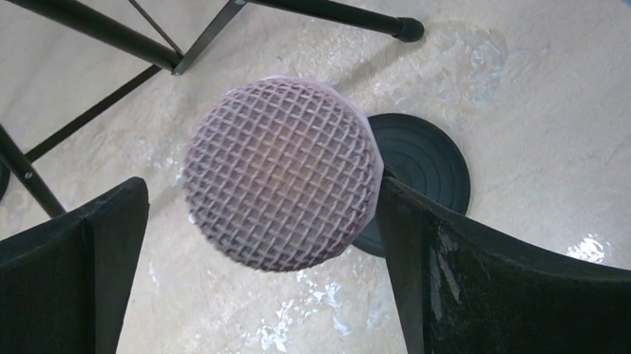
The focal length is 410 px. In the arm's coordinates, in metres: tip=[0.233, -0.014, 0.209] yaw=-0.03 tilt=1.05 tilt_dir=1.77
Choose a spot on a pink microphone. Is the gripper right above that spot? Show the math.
Pink microphone: at (282, 173)
Spot straight below the gripper: (260, 186)
Offset right in the picture ~ 0.021 m
Offset up in the picture ~ 0.003 m
Picture right, in the arm's axes = (cos(yaw), sin(yaw)) = (cos(-0.03), sin(-0.03)) = (1.000, -0.030)
Picture up, in the arm's axes = (-sin(yaw), cos(yaw)) = (0.030, 1.000)
Move = offset right * picture right + offset up * picture up = 0.021 * (1.000, -0.030) + 0.003 * (0.030, 1.000) = (0.021, 0.002) m
New position = tip + move = (0.233, -0.014) + (0.021, 0.002) = (0.254, -0.012) m
Distance to move = sqrt(0.021**2 + 0.002**2) = 0.021 m
Lined up (within 0.02 m)? 0.021 >= 0.02, so no
